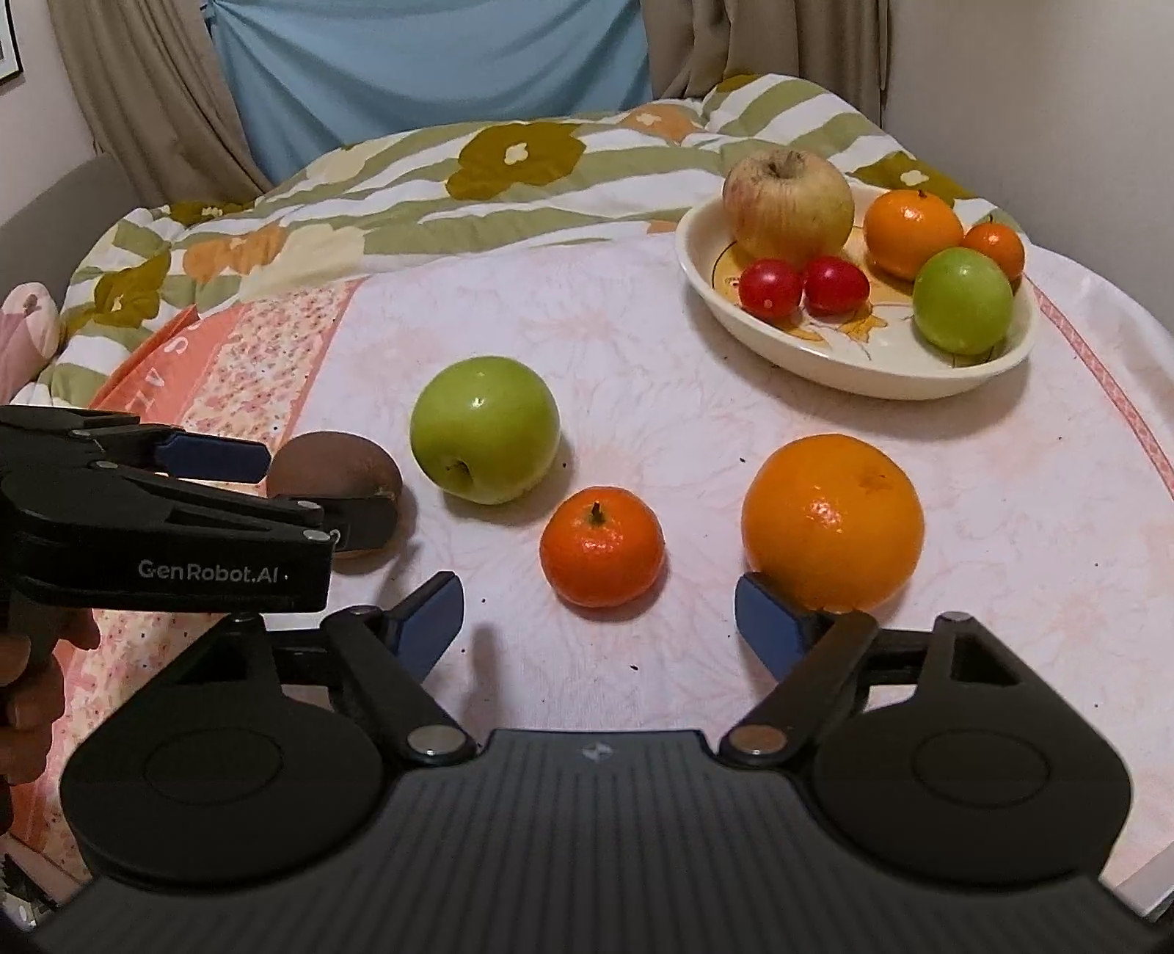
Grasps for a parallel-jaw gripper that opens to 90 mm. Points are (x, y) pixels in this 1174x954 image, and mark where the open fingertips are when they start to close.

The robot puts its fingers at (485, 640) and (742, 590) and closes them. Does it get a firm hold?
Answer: No

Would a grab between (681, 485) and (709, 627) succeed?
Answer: No

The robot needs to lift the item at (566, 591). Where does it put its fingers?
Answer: [[483, 577], [726, 536]]

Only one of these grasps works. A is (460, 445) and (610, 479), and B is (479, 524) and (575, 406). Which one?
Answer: B

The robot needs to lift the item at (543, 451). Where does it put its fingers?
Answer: [[403, 470], [582, 420]]

